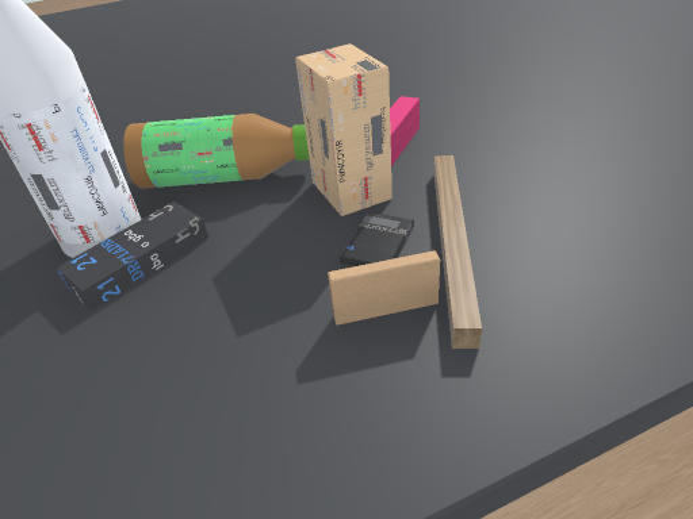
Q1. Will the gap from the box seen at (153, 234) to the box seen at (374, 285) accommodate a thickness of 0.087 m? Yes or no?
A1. yes

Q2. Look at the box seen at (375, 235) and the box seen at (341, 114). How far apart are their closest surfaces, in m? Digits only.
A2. 0.013

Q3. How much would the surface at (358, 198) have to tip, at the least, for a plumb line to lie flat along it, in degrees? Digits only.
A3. 0

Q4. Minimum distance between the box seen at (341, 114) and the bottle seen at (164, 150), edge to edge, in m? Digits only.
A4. 0.006

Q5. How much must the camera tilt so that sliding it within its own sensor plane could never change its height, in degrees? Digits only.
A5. 50

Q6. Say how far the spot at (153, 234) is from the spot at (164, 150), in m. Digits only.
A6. 0.085

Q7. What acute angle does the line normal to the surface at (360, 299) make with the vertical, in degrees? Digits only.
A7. 90

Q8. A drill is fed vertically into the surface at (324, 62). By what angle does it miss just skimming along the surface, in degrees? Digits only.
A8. 90

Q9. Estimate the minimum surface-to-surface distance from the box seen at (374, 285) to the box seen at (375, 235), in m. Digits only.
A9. 0.027

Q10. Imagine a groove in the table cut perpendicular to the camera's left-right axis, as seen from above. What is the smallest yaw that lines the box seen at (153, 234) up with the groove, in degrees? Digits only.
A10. 46

